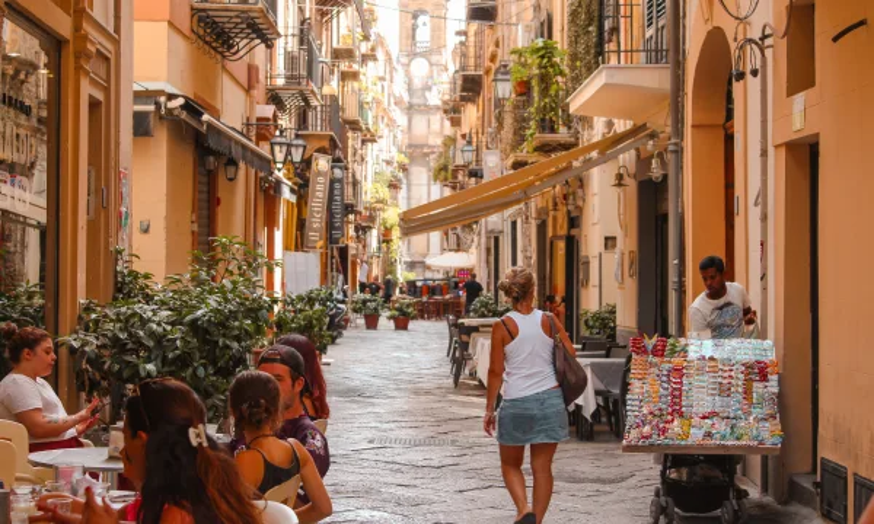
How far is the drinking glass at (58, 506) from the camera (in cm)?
463.3
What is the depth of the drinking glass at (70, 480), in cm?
534.0
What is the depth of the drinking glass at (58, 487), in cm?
526.6
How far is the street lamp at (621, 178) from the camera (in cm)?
1859.4
